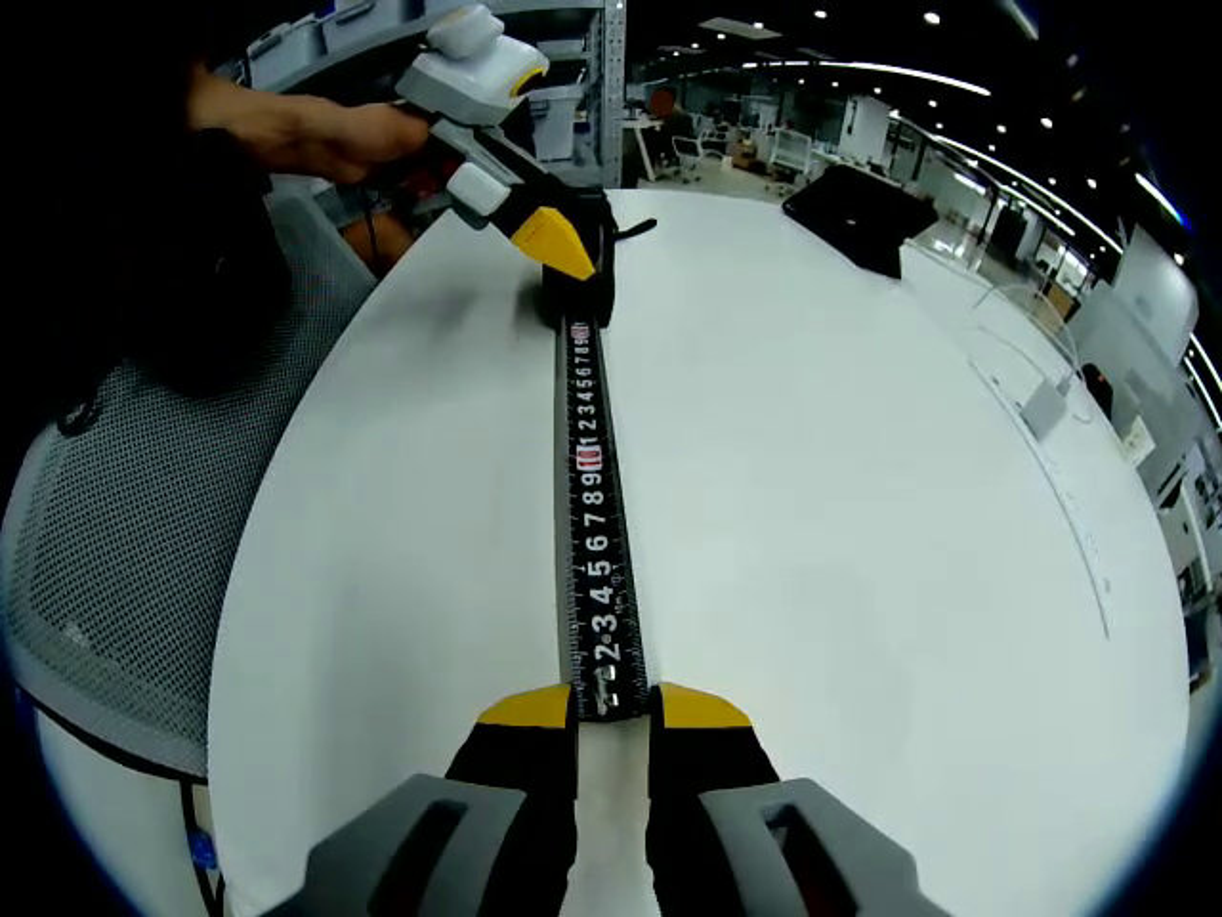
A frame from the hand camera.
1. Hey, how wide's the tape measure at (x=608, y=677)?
Maybe 2.3cm.
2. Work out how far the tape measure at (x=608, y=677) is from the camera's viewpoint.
The depth is 11.1cm.
